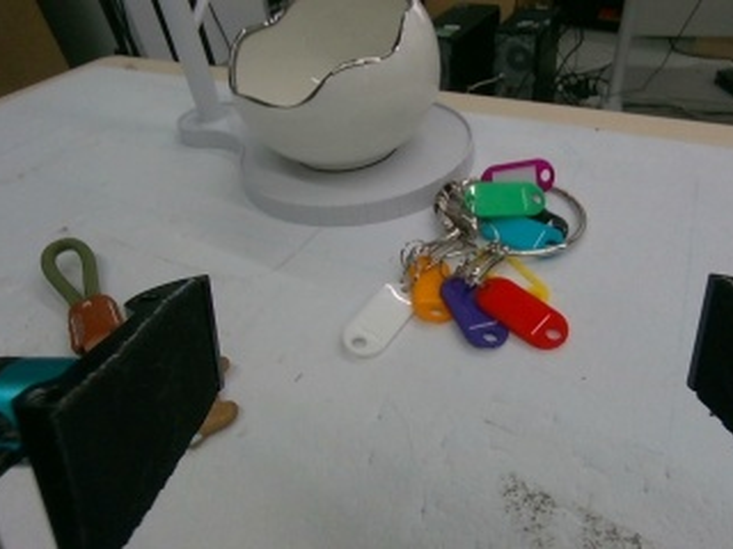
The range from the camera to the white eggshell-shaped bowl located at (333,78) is 26.4 centimeters.
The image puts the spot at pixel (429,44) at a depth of 29.3 centimeters.
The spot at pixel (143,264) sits 30.4 centimeters from the camera.
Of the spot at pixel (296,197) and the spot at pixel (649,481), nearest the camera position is the spot at pixel (649,481).
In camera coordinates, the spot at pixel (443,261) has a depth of 26.1 centimeters.
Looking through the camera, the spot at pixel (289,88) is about 36.1 centimeters away.
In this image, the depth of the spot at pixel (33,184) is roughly 40.1 centimeters.
